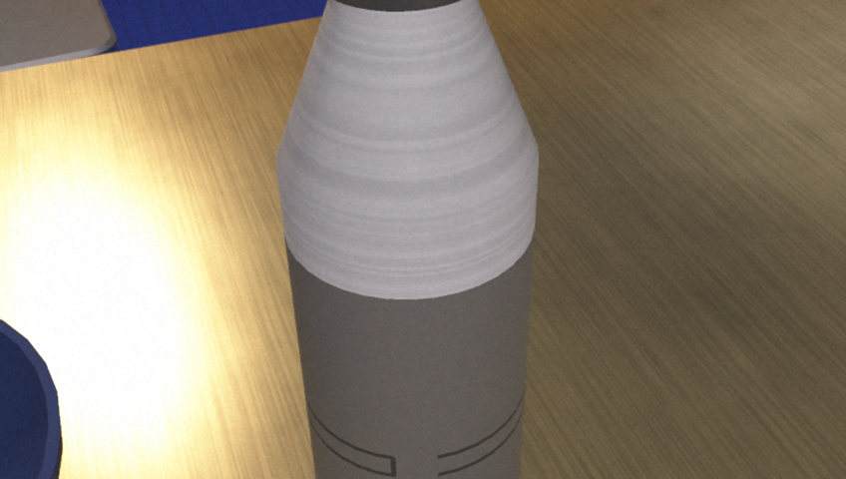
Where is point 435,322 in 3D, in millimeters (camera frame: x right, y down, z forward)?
(2, 16, 192)

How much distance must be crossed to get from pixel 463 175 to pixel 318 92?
2.9 centimetres

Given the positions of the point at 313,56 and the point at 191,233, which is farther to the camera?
the point at 191,233

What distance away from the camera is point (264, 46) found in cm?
48.2

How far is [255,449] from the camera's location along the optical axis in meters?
0.28

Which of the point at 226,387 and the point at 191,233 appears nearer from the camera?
the point at 226,387

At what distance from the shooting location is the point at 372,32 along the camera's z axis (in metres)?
0.17

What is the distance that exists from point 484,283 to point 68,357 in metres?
0.18

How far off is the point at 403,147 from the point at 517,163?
0.078 ft

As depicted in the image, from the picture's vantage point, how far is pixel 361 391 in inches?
8.10

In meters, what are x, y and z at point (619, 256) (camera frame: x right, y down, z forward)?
(0.068, 0.006, 0.351)

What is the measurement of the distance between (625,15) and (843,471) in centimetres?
28.5

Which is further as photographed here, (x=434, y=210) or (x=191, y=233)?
(x=191, y=233)

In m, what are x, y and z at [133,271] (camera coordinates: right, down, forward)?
(-0.100, 0.011, 0.349)

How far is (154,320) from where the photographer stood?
32.9 centimetres

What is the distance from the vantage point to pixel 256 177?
0.39 meters

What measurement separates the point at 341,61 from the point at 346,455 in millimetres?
92

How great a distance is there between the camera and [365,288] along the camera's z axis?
188 millimetres

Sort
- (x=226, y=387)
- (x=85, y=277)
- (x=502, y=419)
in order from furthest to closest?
(x=85, y=277), (x=226, y=387), (x=502, y=419)

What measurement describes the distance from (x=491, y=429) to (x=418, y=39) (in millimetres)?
91

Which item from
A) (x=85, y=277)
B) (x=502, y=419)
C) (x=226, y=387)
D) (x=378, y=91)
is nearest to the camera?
(x=378, y=91)

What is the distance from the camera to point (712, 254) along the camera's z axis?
0.35m

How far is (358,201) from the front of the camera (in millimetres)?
178
